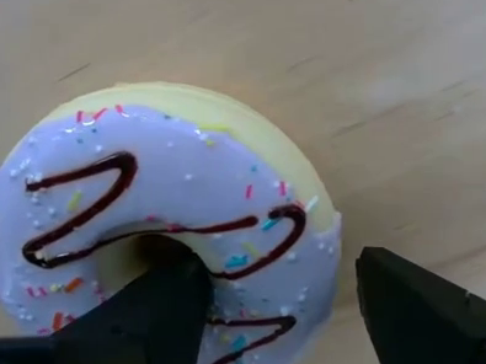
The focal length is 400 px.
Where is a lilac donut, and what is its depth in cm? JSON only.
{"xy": [159, 200], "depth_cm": 7.6}
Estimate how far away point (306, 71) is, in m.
0.095
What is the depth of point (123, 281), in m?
0.093
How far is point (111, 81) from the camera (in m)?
0.097
